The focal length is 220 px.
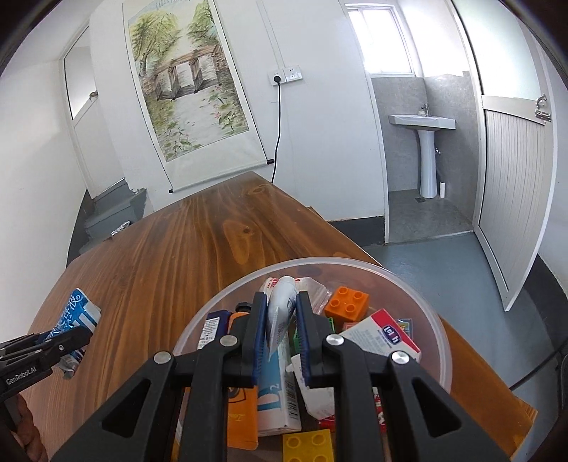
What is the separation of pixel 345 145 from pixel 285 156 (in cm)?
34.6

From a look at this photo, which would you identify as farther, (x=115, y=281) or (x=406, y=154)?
(x=406, y=154)

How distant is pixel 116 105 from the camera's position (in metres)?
1.057

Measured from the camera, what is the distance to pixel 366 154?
3.565 feet

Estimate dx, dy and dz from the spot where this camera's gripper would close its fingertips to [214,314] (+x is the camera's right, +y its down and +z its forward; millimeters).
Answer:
(-58, 25, 49)

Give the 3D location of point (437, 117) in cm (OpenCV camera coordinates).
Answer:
(130.8, -103.8, 122.7)

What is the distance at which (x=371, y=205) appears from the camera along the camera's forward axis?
1259 mm

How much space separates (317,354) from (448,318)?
3.776ft

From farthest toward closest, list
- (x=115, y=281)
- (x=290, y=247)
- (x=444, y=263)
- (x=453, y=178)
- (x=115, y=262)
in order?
1. (x=453, y=178)
2. (x=444, y=263)
3. (x=115, y=262)
4. (x=115, y=281)
5. (x=290, y=247)

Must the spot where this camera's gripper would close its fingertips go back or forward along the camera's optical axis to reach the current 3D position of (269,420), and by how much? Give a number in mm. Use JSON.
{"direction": "back", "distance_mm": 26}

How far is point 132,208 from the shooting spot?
1.350 m

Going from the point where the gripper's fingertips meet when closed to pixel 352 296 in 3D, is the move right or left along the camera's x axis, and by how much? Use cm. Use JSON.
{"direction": "right", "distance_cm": 6.5}

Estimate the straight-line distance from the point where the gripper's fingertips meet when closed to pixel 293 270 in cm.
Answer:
10.2

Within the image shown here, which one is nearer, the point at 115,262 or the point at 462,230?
the point at 115,262

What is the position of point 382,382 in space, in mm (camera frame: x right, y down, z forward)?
(38, 51, 62)

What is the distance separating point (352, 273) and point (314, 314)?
0.118 meters

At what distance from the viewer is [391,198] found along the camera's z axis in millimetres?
1902

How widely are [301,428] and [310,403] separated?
0.107 feet

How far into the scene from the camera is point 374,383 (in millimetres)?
63

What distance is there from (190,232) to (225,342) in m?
0.446

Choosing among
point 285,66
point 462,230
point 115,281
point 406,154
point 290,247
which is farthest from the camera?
point 406,154

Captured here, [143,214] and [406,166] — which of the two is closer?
[143,214]

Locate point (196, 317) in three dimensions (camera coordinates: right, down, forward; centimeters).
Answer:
(-8.3, 7.5, 20.2)

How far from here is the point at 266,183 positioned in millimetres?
623

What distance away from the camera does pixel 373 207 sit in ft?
4.133

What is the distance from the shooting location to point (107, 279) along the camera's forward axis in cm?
40.6

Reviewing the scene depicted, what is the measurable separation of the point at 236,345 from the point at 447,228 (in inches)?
70.54
